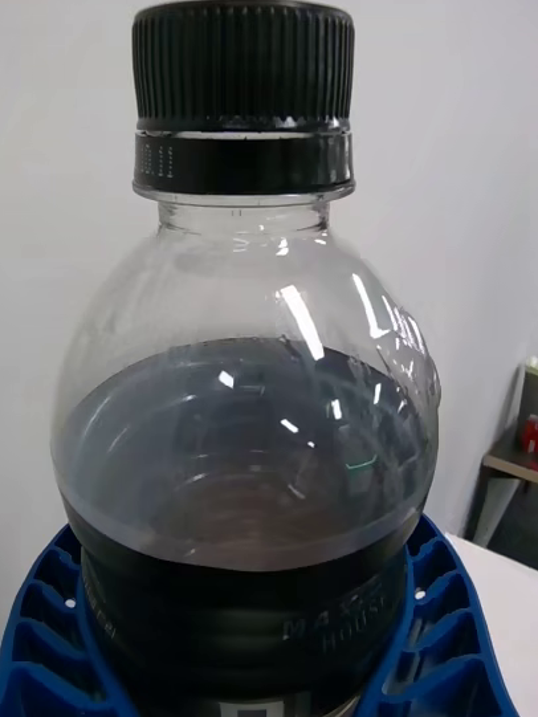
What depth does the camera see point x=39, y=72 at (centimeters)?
I'd estimate 20.2 cm.
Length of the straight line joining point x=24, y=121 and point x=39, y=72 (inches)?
Estimated: 0.8 in.
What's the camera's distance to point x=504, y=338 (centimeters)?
Its depth is about 111.6 cm.
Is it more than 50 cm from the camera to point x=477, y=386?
Yes
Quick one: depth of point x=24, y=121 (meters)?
Roughly 0.204 m from the viewpoint.
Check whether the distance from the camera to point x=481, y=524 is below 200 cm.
Yes
